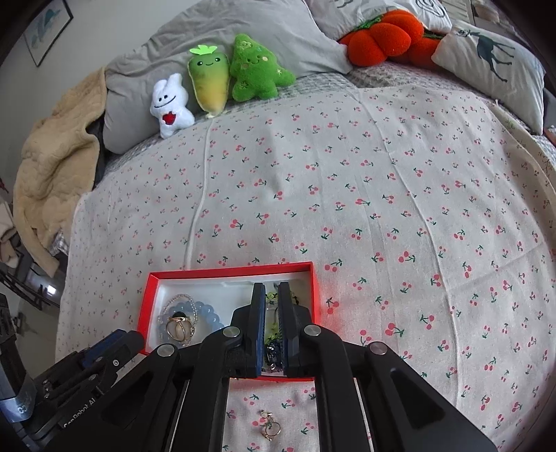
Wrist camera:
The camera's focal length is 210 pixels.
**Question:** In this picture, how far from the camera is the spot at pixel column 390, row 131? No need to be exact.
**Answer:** I'd say 28 centimeters.

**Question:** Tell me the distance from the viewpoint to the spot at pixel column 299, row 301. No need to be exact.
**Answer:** The camera is 17 centimeters from the spot at pixel column 299, row 301.

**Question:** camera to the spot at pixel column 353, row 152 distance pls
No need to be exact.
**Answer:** The camera is 29 centimeters from the spot at pixel column 353, row 152.

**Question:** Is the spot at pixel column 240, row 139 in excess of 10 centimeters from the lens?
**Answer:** Yes

